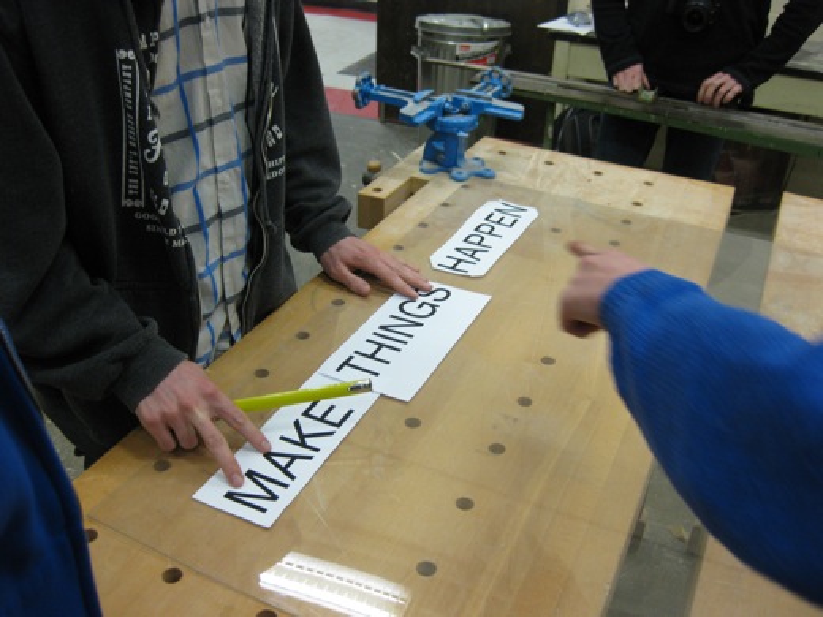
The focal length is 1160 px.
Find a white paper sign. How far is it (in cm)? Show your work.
Pixel: (287, 456)
Edges: (225, 511), (375, 393)
Size in the image = sqrt((375 - 225)^2 + (511 - 393)^2) = 191 px
Real size: about 25.5 cm
Depth = focal length * real size / size in the image = 1160 * 25.5 / 191 = 154.9 cm
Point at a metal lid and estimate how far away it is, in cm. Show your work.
Pixel: (462, 24)
Edges: (415, 21), (510, 27)
Size in the image = sqrt((510 - 415)^2 + (27 - 21)^2) = 95 px
Real size: about 36.0 cm
Depth = focal length * real size / size in the image = 1160 * 36.0 / 95 = 439.6 cm
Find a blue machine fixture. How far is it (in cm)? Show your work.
Pixel: (447, 119)
Edges: (355, 103), (519, 119)
Size in the image = sqrt((519 - 355)^2 + (119 - 103)^2) = 165 px
Real size: about 32.7 cm
Depth = focal length * real size / size in the image = 1160 * 32.7 / 165 = 229.9 cm
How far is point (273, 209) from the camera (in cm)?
185.3
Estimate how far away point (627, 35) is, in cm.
297.5
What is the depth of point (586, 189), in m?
2.264
